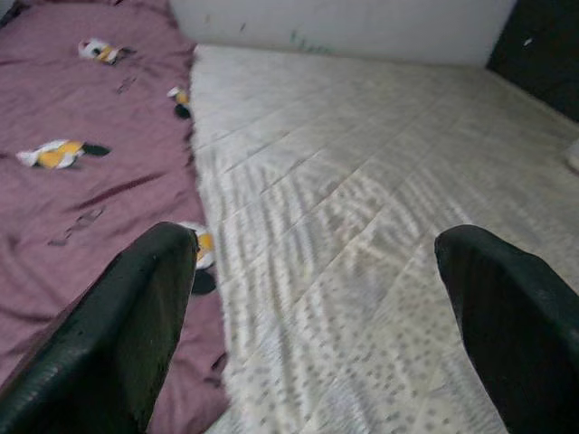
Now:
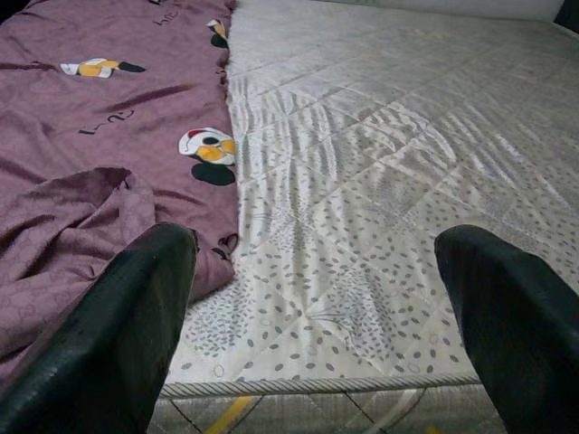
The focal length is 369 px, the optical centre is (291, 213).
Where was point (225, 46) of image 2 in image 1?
[188, 116]
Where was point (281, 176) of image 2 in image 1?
[260, 272]
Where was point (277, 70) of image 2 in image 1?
[242, 139]
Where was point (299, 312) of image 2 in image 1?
out of view
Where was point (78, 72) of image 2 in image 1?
[38, 162]
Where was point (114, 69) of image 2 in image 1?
[77, 155]
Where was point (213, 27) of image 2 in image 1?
[174, 97]
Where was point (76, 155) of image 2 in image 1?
[48, 273]
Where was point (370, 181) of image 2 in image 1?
[344, 268]
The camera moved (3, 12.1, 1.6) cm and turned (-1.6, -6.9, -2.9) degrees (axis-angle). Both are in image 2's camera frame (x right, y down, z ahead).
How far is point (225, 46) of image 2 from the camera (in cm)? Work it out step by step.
Same point in image 1: (188, 116)
Lens distortion: small
With the camera's turn undone = (188, 116) rotated by (1.6, 6.9, 2.9) degrees = (239, 104)
Disparity in y = 104 − 46 = 58 px
Pixels from centre = 104 − 213 = -109 px
Depth = (focal length × move down − pixels from centre × move ahead) ÷ disparity = (369 × 12.1 − (-109) × 1.6) ÷ 58 = (4464.9 − (-174.4)) ÷ 58 = 4639.3 ÷ 58 = 80.0 cm
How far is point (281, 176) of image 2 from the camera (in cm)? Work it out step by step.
Same point in image 1: (260, 272)
Lens distortion: small
With the camera's turn undone = (260, 272) rotated by (1.6, 6.9, 2.9) degrees = (302, 261)
Disparity in y = 261 − 176 = 85 px
Pixels from centre = 261 − 213 = 48 px
Depth = (focal length × move down − pixels from centre × move ahead) ÷ disparity = (369 × 12.1 − 48 × 1.6) ÷ 85 = (4464.9 − 76.8) ÷ 85 = 4388.1 ÷ 85 = 51.6 cm
